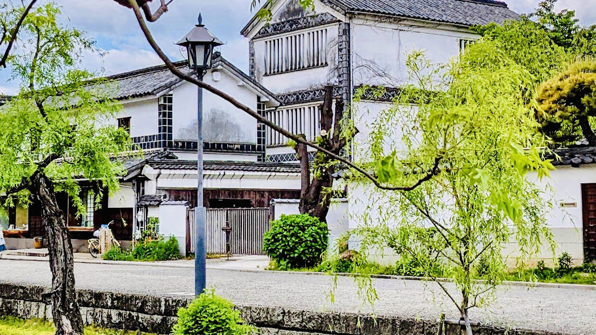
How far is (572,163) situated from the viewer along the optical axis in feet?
66.4

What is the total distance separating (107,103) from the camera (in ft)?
48.7

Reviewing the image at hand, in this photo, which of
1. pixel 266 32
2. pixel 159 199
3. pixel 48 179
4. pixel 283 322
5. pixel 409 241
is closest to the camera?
pixel 409 241

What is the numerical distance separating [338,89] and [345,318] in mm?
24277

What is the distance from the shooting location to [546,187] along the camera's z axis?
7.61 meters

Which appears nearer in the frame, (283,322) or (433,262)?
(433,262)

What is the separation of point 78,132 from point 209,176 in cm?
1852

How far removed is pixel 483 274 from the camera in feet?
28.6

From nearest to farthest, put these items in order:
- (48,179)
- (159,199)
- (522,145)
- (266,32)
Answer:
(522,145), (48,179), (159,199), (266,32)

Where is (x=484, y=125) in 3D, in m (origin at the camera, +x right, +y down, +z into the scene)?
(1.68, -0.38, 8.03)

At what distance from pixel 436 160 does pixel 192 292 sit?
1150 cm

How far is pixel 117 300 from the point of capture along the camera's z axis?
1398cm

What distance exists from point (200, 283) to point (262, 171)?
21.0 metres

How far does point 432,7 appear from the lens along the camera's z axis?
125 feet

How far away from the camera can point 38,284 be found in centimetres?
1630

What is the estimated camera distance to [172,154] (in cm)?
3516

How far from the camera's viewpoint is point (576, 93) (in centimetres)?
2162

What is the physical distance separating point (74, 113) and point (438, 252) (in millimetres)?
7750

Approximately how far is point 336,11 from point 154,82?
8.36m

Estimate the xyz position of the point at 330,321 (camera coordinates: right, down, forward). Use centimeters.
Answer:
(39, 182, 1066)

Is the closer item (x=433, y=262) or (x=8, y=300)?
(x=433, y=262)

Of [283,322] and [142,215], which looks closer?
[283,322]

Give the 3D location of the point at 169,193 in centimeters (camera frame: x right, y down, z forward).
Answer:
(-465, 95, 3252)
